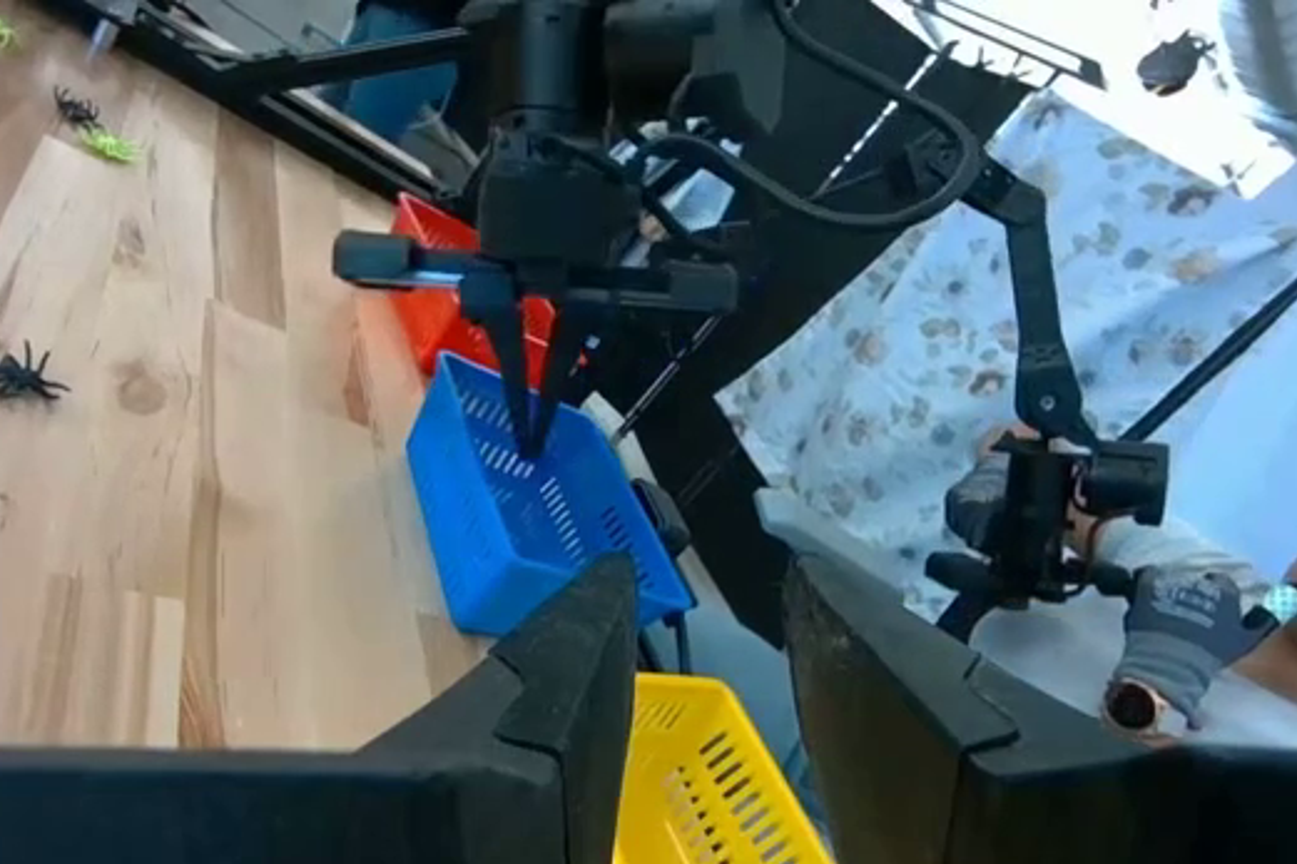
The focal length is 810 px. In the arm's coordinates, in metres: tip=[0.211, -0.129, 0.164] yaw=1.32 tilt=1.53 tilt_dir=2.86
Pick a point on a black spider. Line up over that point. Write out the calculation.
Black spider: at (11, 377)
Going straight down, the gripper lands: below the picture
Error right in the picture ≈ -0.178 m
Error up in the picture ≈ 0.192 m
Picture right, in the arm's axes = (cos(yaw), sin(yaw)) = (cos(1.32), sin(1.32)) = (0.248, 0.969)
Picture up, in the arm's axes = (-sin(yaw), cos(yaw)) = (-0.969, 0.248)
Move = error right × picture right + error up × picture up = -0.178 × (0.248, 0.969) + 0.192 × (-0.969, 0.248) = (-0.230, -0.125) m
Goal = tip + move = (0.211, -0.129) + (-0.230, -0.125) = (-0.019, -0.254) m
Length of the move = √((-0.230)² + (-0.125)²) = 0.262 m
Lined up to begin with (within 0.02 m)? 0.262 ≥ 0.02, so no
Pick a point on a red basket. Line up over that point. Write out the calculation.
Red basket: at (436, 327)
Going straight down, the gripper lands: below the picture
Error right in the picture ≈ -0.075 m
Error up in the picture ≈ 0.415 m
Picture right, in the arm's axes = (cos(yaw), sin(yaw)) = (cos(1.32), sin(1.32)) = (0.248, 0.969)
Picture up, in the arm's axes = (-sin(yaw), cos(yaw)) = (-0.969, 0.248)
Move = error right × picture right + error up × picture up = -0.075 × (0.248, 0.969) + 0.415 × (-0.969, 0.248) = (-0.421, 0.030) m
Goal = tip + move = (0.211, -0.129) + (-0.421, 0.030) = (-0.210, -0.099) m
Length of the move = √((-0.421)² + 0.030²) = 0.422 m
Lined up to begin with (within 0.02 m)? 0.422 ≥ 0.02, so no
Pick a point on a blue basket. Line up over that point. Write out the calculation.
Blue basket: at (494, 524)
Going straight down, the gripper lands: below the picture
Error right in the picture ≈ 0.002 m
Error up in the picture ≈ 0.210 m
Picture right, in the arm's axes = (cos(yaw), sin(yaw)) = (cos(1.32), sin(1.32)) = (0.248, 0.969)
Picture up, in the arm's axes = (-sin(yaw), cos(yaw)) = (-0.969, 0.248)
Move = error right × picture right + error up × picture up = 0.002 × (0.248, 0.969) + 0.210 × (-0.969, 0.248) = (-0.203, 0.054) m
Goal = tip + move = (0.211, -0.129) + (-0.203, 0.054) = (0.008, -0.075) m
Length of the move = √((-0.203)² + 0.054²) = 0.210 m
Lined up to begin with (within 0.02 m)? 0.210 ≥ 0.02, so no
